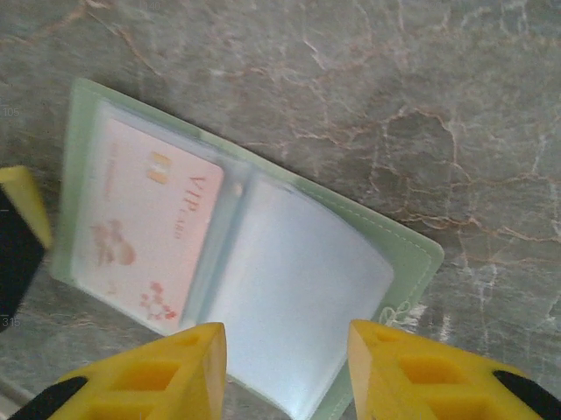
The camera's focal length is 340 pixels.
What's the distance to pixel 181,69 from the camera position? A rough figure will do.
roughly 13 centimeters
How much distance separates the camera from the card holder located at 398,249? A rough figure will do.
roughly 13 centimeters
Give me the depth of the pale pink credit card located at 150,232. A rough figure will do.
roughly 15 centimeters
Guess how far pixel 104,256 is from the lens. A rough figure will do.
roughly 16 centimeters
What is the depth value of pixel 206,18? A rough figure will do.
roughly 13 centimeters
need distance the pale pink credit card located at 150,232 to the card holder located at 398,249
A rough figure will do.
roughly 10 centimeters
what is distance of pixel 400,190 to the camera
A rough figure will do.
roughly 12 centimeters
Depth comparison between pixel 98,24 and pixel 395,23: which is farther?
pixel 98,24
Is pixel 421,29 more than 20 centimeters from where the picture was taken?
no
